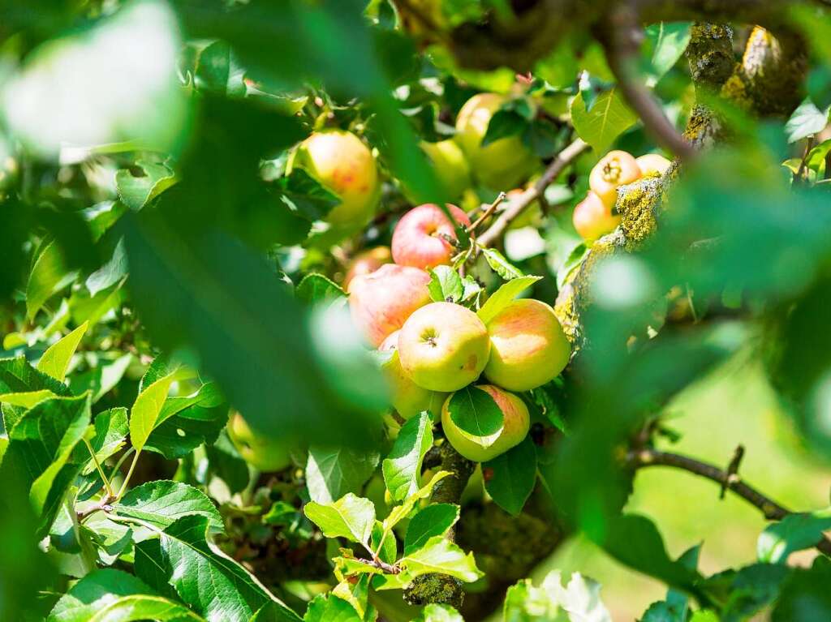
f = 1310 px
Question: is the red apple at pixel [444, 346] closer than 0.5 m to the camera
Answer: No.

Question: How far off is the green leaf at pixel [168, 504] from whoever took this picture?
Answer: Approximately 0.809 m.

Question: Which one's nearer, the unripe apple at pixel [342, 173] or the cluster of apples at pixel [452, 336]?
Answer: The cluster of apples.

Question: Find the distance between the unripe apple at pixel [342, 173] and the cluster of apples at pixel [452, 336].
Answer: Approximately 0.284 m.

